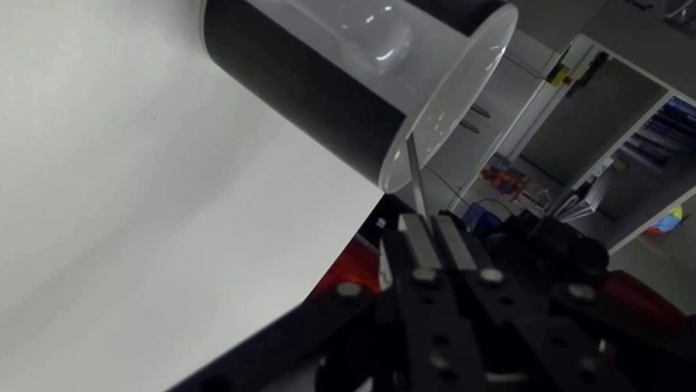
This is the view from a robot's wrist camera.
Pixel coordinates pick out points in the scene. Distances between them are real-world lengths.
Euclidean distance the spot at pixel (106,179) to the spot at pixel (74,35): 7.8 centimeters.
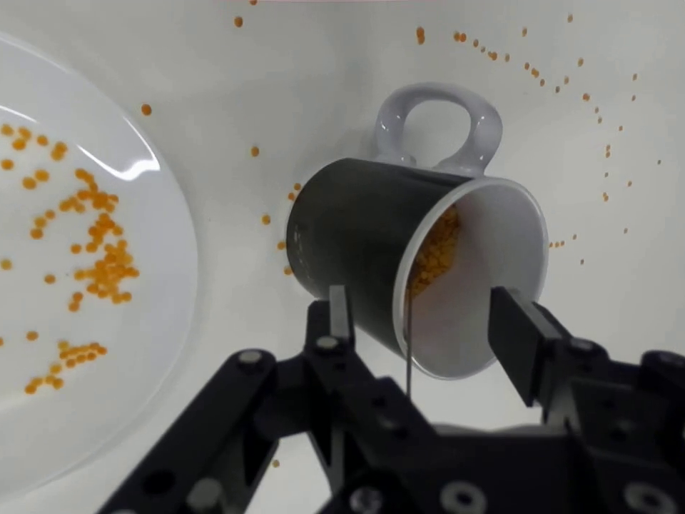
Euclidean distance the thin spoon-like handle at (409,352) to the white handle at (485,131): 9.6 centimeters.
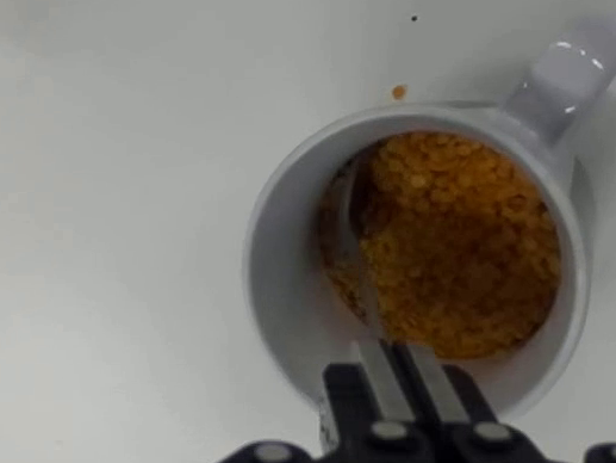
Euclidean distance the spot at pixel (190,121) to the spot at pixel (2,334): 15.0 centimeters.
